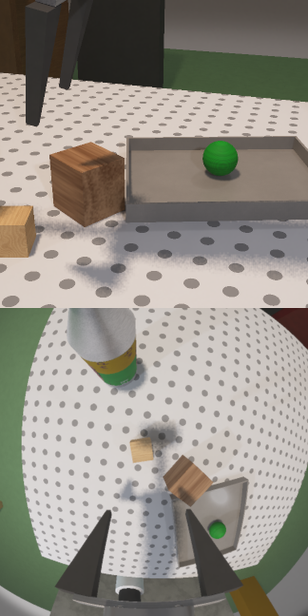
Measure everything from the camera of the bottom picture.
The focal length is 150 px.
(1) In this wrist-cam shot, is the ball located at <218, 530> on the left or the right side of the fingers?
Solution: right
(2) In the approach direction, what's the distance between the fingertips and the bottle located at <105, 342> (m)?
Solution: approx. 0.020 m
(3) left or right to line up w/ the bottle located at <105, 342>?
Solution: left
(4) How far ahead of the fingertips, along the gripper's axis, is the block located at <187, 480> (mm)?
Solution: approx. 74 mm
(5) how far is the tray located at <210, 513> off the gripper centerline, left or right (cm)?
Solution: right: 13.7 cm
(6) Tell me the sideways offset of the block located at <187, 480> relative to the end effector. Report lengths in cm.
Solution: right: 5.7 cm
